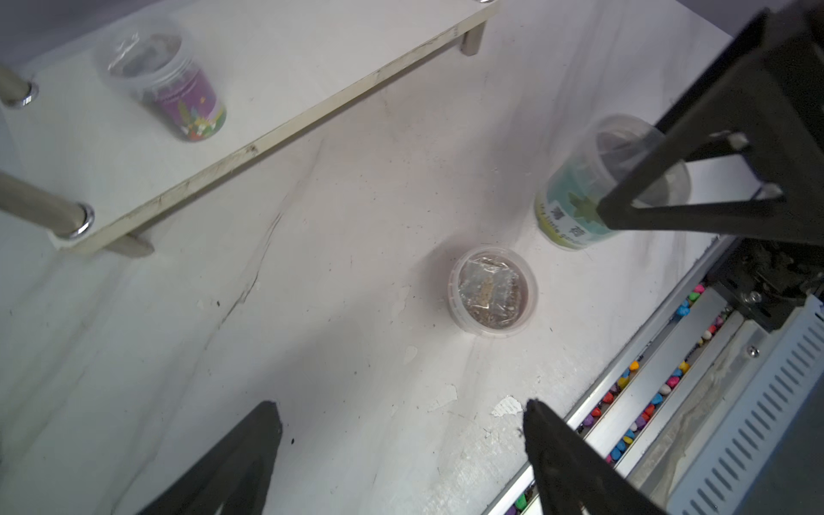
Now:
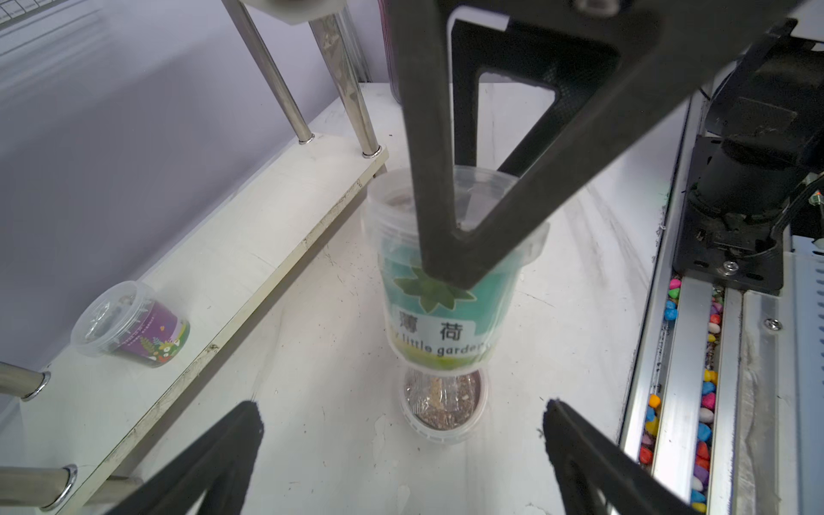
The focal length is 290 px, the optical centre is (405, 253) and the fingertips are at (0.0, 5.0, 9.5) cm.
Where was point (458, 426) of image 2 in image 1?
[495, 329]
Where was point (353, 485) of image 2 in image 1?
[368, 329]
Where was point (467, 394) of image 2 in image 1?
[513, 306]
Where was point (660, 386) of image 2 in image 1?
[642, 357]
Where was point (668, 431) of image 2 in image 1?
[633, 389]
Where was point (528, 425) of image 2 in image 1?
[531, 343]
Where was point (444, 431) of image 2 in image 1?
[481, 325]
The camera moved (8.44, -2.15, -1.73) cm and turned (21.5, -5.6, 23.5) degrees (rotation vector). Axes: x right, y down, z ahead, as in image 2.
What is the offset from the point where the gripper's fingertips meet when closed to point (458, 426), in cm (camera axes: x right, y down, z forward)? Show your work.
In image 1: (495, 329)
Lens distortion: small
Corrected for the turn = (495, 329) rotated by (-21.5, 5.6, -23.5) degrees = (598, 405)
Parallax in x = 598 - 458 = 140 px
Pixels from centre = 598 - 405 = 193 px
Depth = (focal length * move right - pixels from centre * move ahead) / parallax = (290 * 8.44 - 193 * (-1.73)) / 140 = (2447.6 - (-333.89)) / 140 = 2781.49 / 140 = 19.9 cm
Right of the camera: about 3.7 cm
Down from the camera: about 11.1 cm
Offset = (right, down, depth) - fingertips = (3.7, 11.1, 19.9) - (0.0, 5.0, 9.5) = (3.7, 6.1, 10.4) cm
Between the fingers? no
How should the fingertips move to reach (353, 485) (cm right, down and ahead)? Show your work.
In image 1: (368, 329)
Lens distortion: small
Corrected for the turn = (368, 329) rotated by (-21.5, 5.6, -23.5) degrees = (457, 466)
Parallax in x = 457 - 353 = 104 px
Pixels from centre = 457 - 405 = 52 px
Depth = (focal length * move right - pixels from centre * move ahead) / parallax = (290 * 8.44 - 52 * (-1.73)) / 104 = (2447.6 - (-89.96)) / 104 = 2537.56 / 104 = 24.4 cm
Right of the camera: about -4.3 cm
Down from the camera: about 18.3 cm
Offset = (right, down, depth) - fingertips = (-4.3, 18.3, 24.4) - (0.0, 5.0, 9.5) = (-4.3, 13.3, 14.9) cm
Between the fingers? no
